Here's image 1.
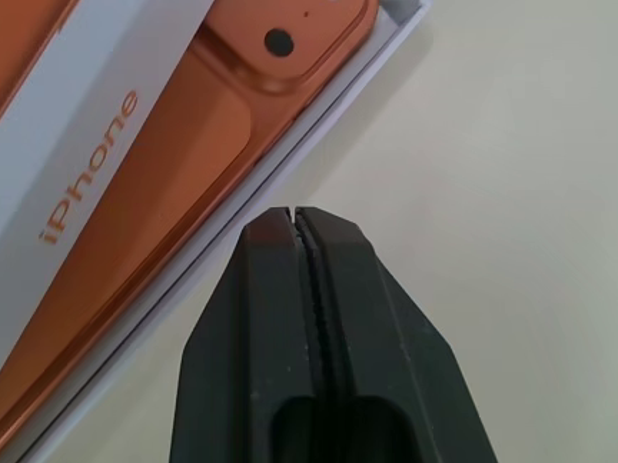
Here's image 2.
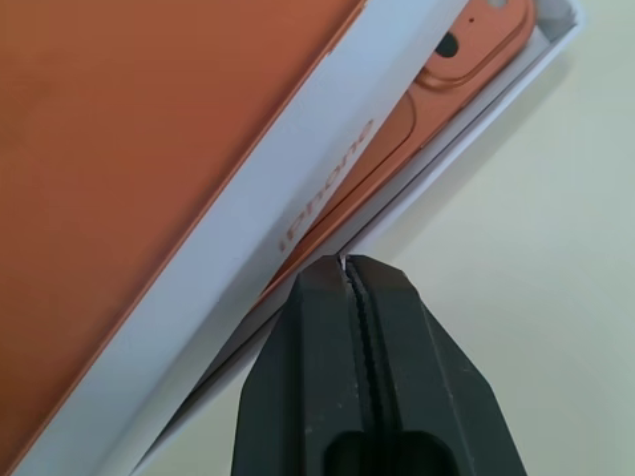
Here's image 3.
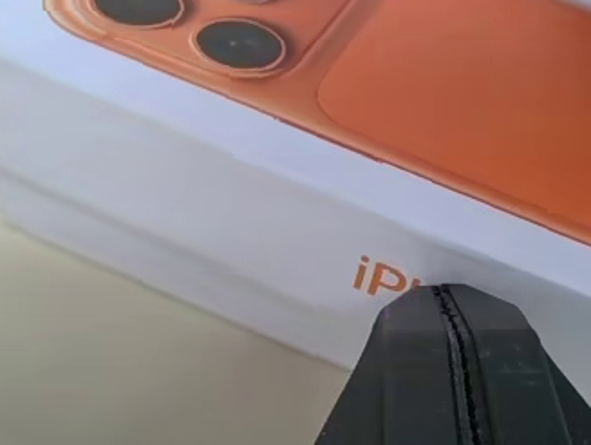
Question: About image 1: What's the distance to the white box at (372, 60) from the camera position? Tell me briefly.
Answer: The depth is 16.1 cm.

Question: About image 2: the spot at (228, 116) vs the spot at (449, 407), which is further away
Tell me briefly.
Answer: I'd go with the spot at (228, 116).

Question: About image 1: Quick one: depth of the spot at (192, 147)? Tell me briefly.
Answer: I'd estimate 13.2 cm.

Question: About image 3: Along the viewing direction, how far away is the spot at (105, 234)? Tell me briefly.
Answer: It's roughly 12.9 cm from the lens.

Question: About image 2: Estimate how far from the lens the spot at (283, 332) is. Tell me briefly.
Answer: Estimated at 7.6 cm.

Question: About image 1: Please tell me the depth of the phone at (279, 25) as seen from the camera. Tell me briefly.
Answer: I'd estimate 13.7 cm.

